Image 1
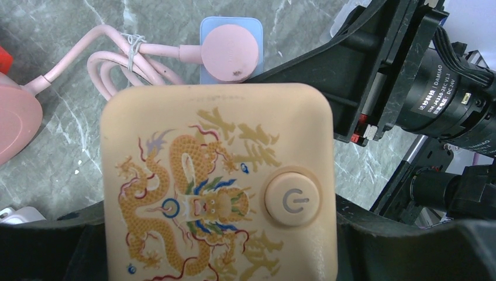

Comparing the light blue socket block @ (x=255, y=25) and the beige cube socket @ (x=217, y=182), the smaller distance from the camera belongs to the beige cube socket.
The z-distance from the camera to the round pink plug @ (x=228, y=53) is 156 millimeters.
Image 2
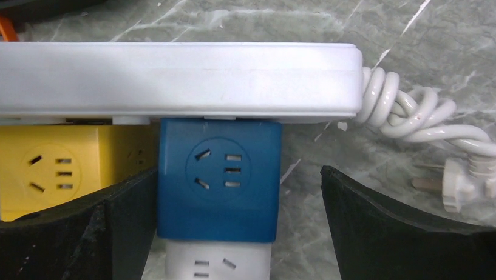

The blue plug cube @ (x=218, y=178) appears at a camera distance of 121 millimeters.
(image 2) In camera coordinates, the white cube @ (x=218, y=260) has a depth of 127 millimeters.
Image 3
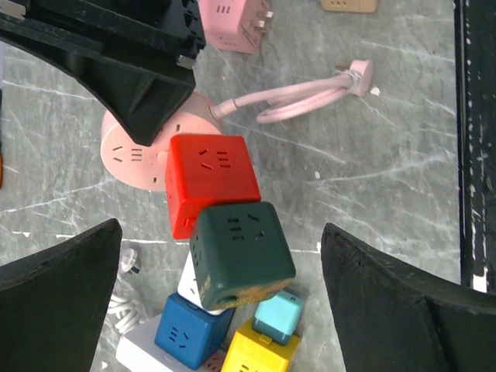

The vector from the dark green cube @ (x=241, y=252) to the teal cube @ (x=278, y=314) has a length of 161 millimeters.
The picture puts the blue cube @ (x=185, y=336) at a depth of 350 millimeters.
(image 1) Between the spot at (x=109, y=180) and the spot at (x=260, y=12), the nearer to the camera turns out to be the spot at (x=109, y=180).
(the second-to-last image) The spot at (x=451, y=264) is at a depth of 52 millimeters.
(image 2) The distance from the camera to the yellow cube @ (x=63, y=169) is 128 millimeters.
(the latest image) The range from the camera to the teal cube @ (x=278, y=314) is 338 millimeters.
